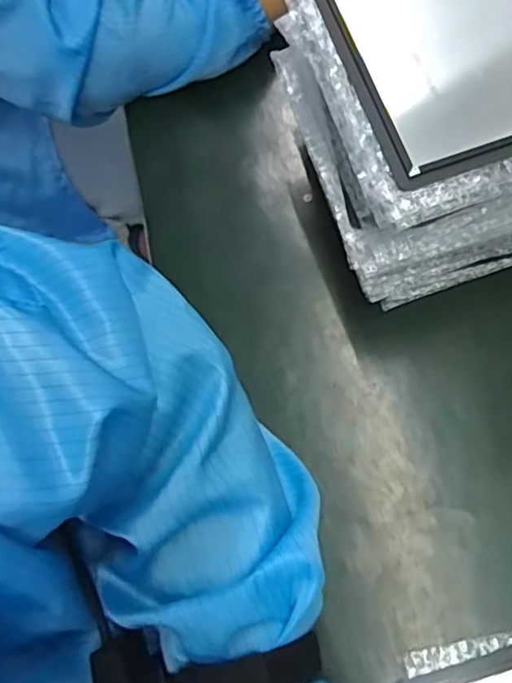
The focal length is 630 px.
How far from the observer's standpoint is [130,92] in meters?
0.48

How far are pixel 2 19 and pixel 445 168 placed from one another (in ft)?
1.01

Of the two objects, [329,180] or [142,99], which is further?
[142,99]

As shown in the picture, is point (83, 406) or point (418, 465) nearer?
point (83, 406)

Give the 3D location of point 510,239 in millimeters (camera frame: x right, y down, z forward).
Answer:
(168, -67, 392)

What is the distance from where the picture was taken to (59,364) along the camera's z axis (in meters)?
0.25

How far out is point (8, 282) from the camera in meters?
0.25

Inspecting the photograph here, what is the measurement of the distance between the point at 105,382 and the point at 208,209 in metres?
0.24

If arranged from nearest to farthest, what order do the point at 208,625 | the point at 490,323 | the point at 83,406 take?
the point at 83,406, the point at 208,625, the point at 490,323

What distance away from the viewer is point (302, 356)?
1.398 ft

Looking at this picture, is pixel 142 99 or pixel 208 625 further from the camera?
pixel 142 99

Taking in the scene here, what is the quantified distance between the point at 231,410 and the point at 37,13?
0.30m

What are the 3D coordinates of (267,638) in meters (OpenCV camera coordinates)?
(0.007, 0.136, 0.302)

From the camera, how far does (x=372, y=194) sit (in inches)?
12.28

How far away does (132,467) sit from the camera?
0.966ft

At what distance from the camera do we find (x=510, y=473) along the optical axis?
0.39 metres

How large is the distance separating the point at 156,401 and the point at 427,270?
0.21m

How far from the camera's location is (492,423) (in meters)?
0.40

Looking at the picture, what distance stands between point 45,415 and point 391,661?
254 mm

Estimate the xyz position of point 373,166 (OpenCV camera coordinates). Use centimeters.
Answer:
(6.2, -9.1, 31.3)

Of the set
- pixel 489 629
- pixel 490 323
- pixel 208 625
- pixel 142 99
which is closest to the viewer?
pixel 208 625

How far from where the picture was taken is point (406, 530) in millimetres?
389

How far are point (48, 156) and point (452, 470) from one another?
18.97 inches
